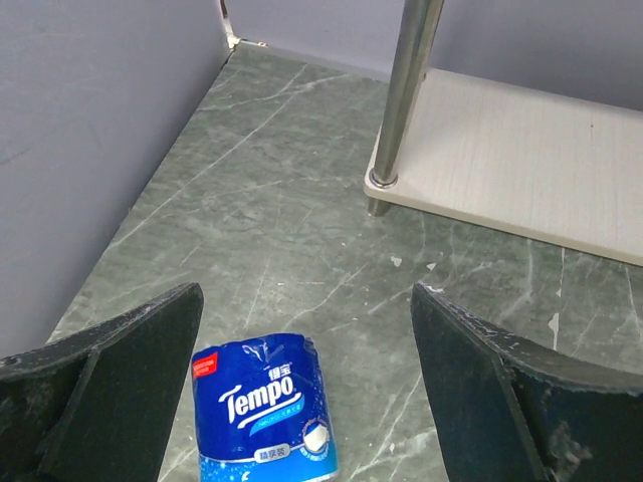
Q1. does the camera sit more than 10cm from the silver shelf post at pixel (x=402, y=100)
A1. Yep.

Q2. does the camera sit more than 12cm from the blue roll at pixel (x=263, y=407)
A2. Yep.

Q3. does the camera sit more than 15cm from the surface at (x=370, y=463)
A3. Yep.

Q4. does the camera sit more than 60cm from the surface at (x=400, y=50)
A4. Nope.

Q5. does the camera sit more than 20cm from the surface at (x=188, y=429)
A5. Yep.

